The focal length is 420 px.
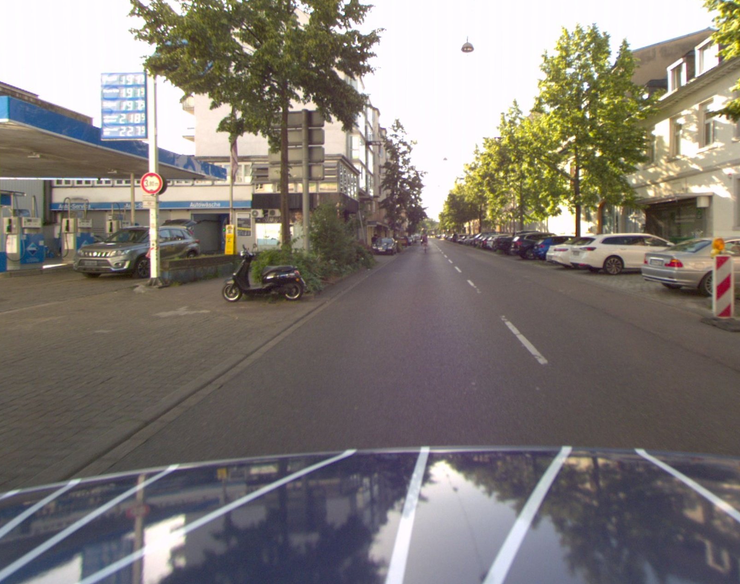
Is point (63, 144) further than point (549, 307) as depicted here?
Yes

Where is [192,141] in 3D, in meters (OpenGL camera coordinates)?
(-17.44, 15.26, -43.37)

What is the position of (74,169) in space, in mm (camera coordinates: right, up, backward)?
(-11665, 5022, -18128)

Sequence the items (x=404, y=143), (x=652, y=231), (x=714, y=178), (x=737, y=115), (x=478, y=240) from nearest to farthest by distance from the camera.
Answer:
(x=737, y=115), (x=714, y=178), (x=652, y=231), (x=404, y=143), (x=478, y=240)

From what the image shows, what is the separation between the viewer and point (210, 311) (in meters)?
9.61

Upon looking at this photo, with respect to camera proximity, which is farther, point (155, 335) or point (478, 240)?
point (478, 240)

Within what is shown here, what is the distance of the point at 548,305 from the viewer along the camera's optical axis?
923 cm

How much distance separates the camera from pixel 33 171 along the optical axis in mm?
18499

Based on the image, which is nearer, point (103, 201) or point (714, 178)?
point (714, 178)

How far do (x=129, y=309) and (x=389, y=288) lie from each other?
6.53 m

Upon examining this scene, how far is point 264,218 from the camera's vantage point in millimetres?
31946

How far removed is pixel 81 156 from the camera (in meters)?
15.0

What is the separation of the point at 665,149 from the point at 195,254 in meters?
22.5

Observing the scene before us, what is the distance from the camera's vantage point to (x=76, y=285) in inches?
527

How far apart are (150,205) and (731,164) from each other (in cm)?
3498

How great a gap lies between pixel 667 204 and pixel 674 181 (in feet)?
3.97

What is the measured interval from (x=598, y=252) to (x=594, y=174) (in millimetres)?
5783

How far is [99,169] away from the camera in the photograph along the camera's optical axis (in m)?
18.0

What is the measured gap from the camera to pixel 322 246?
14.4m

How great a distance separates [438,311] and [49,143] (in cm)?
1230

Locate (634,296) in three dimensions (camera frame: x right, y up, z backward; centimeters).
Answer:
(676, -14, -992)

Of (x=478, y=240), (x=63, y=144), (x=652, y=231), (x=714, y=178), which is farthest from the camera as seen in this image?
(x=478, y=240)

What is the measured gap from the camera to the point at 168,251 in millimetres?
14740
